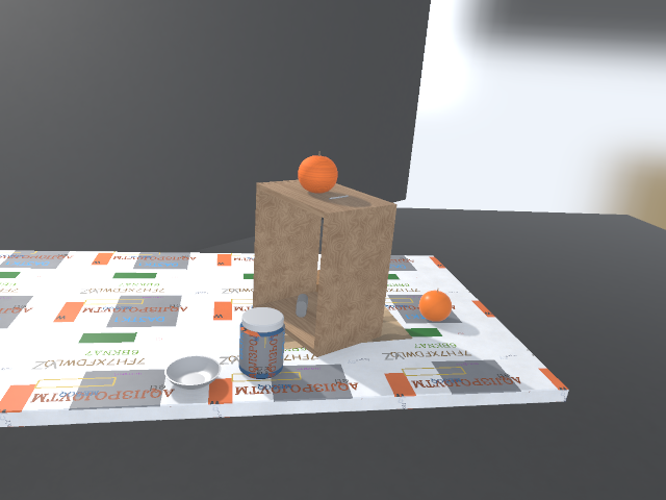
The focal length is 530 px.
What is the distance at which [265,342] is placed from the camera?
0.920 m

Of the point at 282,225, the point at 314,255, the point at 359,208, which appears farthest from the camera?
the point at 314,255

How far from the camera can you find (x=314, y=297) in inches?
49.99

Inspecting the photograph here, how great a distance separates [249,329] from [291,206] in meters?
0.353

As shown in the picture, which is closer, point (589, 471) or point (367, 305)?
point (367, 305)

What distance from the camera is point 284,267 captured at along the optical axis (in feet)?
4.004

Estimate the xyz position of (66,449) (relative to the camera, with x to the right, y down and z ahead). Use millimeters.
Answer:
(-997, 745, 1998)

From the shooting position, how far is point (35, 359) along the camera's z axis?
95.2cm

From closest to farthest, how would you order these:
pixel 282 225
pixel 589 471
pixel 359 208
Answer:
pixel 359 208 → pixel 282 225 → pixel 589 471

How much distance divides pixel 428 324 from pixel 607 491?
1366 millimetres

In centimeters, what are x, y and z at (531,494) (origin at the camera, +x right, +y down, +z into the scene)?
(73.0, 89.8, 196.9)

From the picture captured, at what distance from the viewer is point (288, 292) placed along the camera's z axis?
1251mm

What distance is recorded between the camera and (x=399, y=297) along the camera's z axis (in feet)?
4.392

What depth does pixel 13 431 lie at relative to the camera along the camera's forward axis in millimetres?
2066

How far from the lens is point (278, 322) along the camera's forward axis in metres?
0.928

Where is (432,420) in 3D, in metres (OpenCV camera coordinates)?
(0.435, 0.745, 2.340)

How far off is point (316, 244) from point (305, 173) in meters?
0.258

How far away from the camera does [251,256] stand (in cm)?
152.8

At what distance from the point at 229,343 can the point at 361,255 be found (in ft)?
1.033

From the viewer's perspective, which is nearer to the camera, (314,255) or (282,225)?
(282,225)

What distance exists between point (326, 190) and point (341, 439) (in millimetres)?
1428

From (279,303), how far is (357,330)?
224 mm
